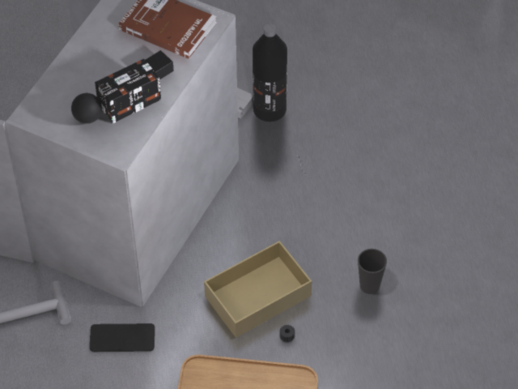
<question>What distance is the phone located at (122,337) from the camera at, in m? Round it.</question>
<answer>3.6</answer>
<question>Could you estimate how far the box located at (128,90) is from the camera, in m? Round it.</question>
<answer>3.3</answer>
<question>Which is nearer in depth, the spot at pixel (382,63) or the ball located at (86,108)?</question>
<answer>ball located at (86,108)</answer>
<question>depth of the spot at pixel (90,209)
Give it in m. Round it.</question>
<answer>3.5</answer>
